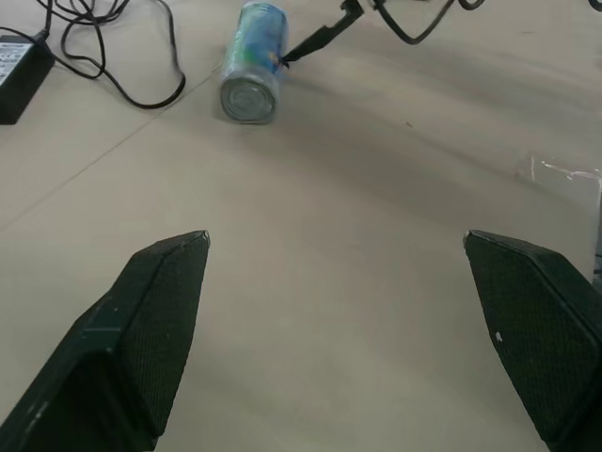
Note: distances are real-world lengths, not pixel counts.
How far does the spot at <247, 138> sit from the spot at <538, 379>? I get 29.5 centimetres.
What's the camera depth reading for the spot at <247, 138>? I'd estimate 32.8 centimetres.
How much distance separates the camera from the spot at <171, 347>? Roughly 7.4 centimetres from the viewpoint.
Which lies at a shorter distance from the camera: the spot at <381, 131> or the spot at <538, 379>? The spot at <538, 379>, I think.
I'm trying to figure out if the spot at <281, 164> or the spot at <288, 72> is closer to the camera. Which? Going with the spot at <281, 164>.
